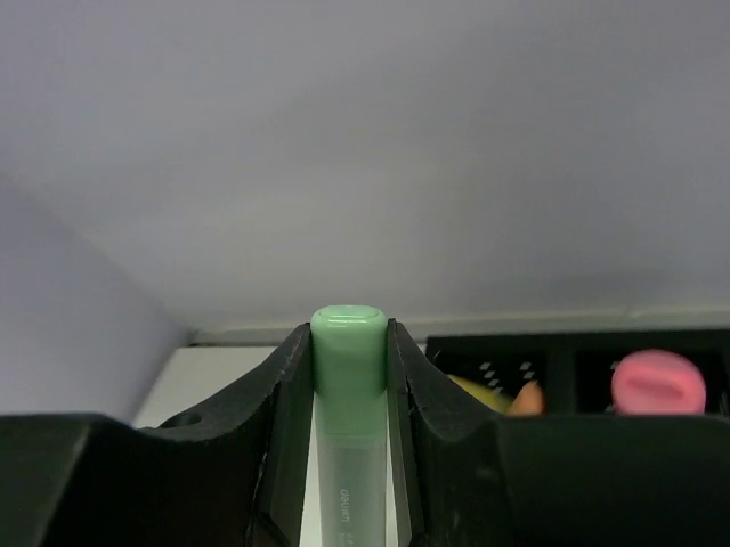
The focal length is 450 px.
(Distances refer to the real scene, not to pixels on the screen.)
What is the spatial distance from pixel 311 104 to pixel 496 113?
0.470 ft

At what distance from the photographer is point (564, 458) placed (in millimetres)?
32

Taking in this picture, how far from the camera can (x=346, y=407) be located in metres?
0.14

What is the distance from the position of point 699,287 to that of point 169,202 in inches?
21.11

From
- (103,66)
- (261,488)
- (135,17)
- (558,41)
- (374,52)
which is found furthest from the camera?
(103,66)

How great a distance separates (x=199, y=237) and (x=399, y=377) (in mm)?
498

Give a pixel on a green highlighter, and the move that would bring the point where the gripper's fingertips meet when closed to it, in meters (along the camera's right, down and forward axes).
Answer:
(347,382), offset (-0.001, 0.013, -0.010)

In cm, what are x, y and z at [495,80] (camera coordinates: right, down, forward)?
(8.7, -13.4, 30.5)

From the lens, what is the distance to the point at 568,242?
1.294ft

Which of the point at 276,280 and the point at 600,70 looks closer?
the point at 600,70

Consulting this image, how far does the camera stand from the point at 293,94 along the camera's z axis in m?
0.36

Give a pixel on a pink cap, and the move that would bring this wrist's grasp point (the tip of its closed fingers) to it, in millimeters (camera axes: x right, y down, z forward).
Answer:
(656, 382), offset (155, 36, 83)

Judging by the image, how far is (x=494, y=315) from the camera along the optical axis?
1.622 ft

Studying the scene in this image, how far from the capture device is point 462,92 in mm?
318

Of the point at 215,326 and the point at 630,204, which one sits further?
the point at 215,326

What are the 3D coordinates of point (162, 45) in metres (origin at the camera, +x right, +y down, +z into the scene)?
(-0.162, -0.183, 0.352)

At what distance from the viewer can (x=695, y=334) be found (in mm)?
254

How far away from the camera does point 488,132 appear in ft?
1.10

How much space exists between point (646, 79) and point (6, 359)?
2.215 ft
